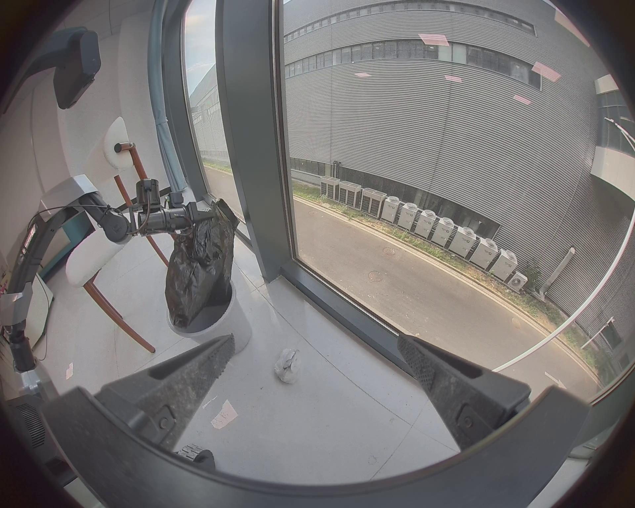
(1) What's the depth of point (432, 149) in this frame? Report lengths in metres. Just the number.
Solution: 0.250
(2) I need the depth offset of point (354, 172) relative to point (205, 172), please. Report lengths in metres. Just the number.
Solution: -1.024
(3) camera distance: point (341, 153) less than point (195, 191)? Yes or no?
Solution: Yes.
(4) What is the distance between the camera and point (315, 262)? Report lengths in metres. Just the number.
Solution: 0.706
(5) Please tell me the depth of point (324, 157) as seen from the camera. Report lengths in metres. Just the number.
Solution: 0.427
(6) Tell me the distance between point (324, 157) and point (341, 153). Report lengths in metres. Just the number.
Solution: 0.057
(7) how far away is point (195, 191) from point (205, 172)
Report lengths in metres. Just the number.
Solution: 0.228
